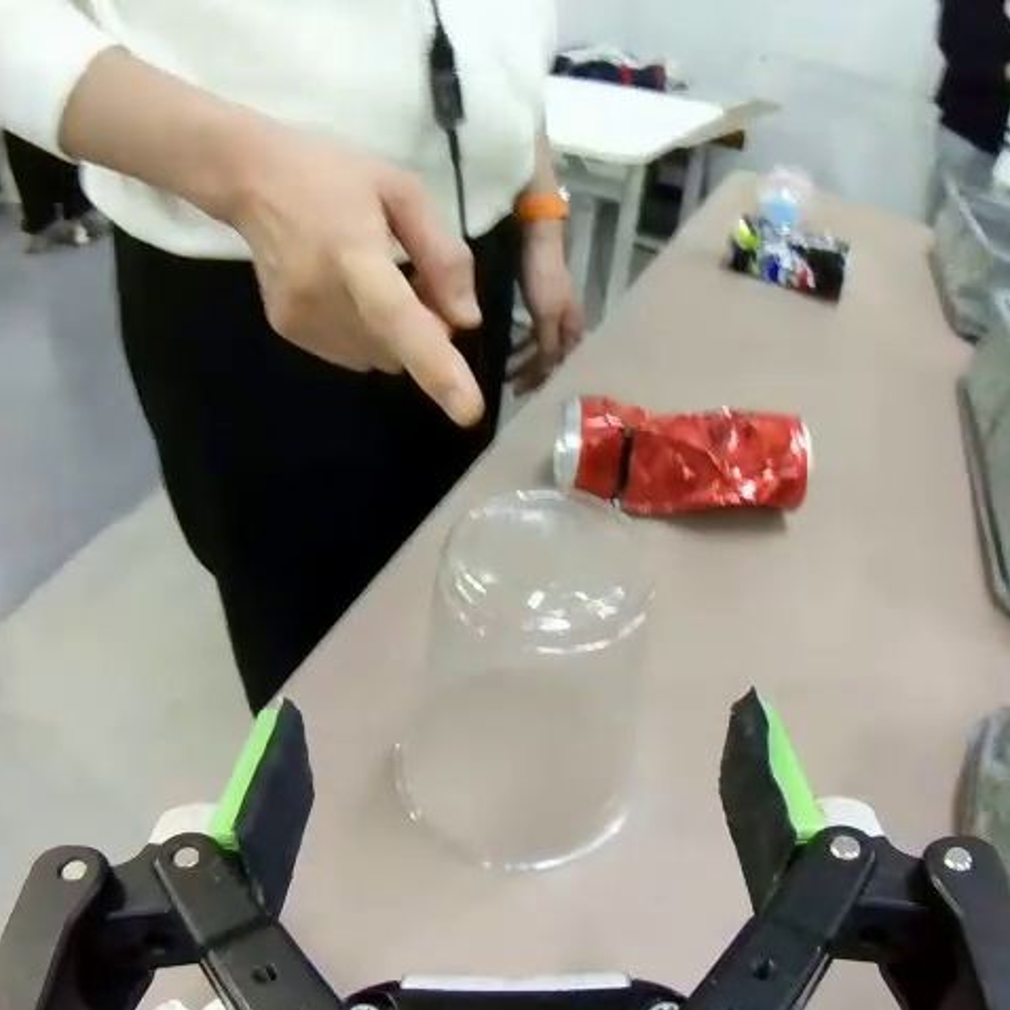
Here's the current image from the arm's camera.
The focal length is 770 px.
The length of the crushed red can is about 12.6 cm.
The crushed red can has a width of 4.8 cm.
